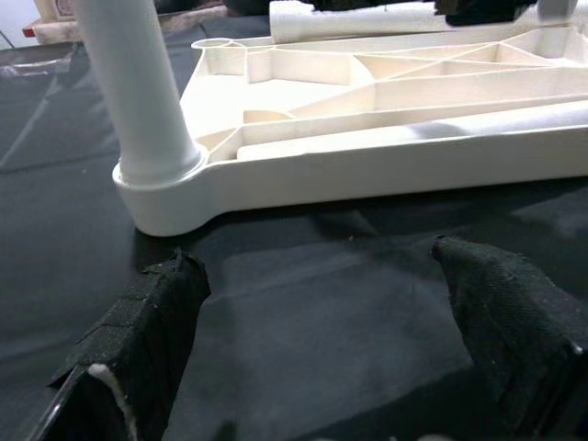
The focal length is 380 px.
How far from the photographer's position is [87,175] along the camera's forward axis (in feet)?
0.865

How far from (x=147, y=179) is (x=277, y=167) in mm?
67

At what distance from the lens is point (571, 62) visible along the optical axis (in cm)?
38.0

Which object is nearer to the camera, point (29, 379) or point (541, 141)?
point (29, 379)

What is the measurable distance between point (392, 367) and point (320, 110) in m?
0.188

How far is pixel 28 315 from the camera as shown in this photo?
16.3 cm

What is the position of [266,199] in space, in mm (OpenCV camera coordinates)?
(-19, -12, 217)

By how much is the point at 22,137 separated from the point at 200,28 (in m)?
0.453

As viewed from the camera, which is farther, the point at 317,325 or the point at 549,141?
the point at 549,141

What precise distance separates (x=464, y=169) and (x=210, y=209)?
14.4 cm

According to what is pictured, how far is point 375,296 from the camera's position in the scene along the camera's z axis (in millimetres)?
166

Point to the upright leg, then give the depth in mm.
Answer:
[139, 102], 172 mm

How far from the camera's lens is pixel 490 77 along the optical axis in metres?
0.288

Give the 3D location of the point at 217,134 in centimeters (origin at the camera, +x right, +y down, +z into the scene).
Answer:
(-4.9, -5.1, 22.4)

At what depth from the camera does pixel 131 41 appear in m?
0.158

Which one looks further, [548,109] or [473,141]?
[548,109]

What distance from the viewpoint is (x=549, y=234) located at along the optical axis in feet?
0.637

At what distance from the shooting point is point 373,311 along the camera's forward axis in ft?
0.524
